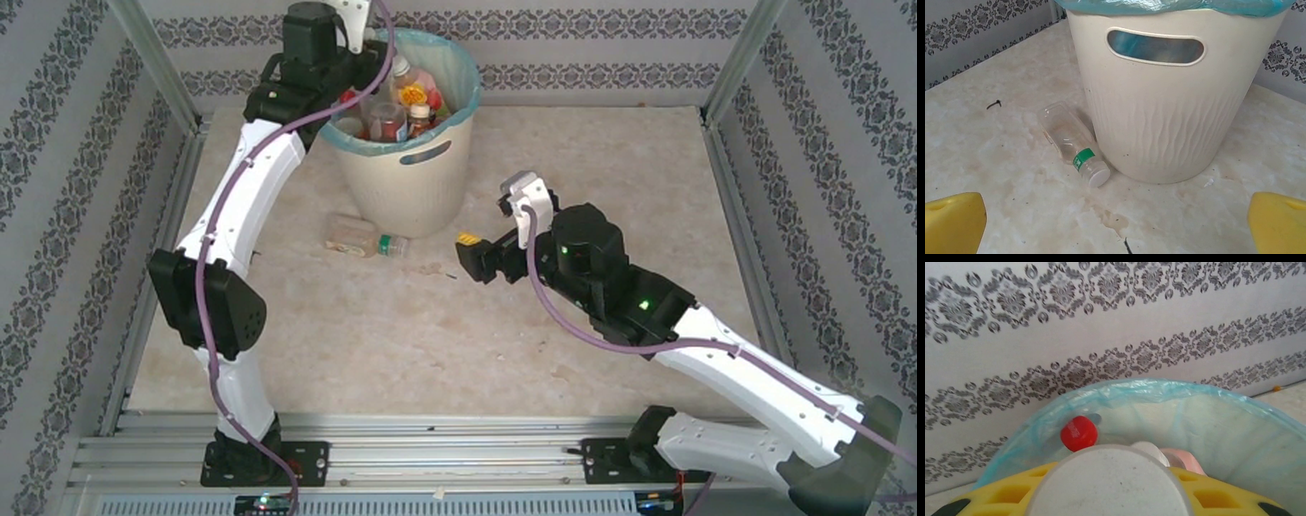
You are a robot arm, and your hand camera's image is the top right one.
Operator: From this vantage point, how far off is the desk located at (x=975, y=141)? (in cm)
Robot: 50.6 cm
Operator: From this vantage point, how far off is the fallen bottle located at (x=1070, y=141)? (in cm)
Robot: 43.7 cm
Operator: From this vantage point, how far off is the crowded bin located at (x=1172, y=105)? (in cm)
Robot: 29.7 cm
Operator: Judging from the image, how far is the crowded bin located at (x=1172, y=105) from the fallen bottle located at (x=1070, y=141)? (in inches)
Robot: 7.9 in
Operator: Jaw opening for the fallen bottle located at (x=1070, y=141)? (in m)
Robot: 0.059 m
